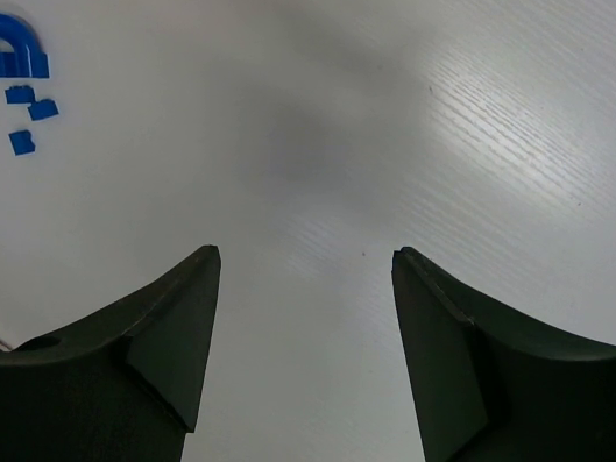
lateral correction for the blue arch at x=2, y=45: left
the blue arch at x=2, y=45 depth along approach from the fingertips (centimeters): 19
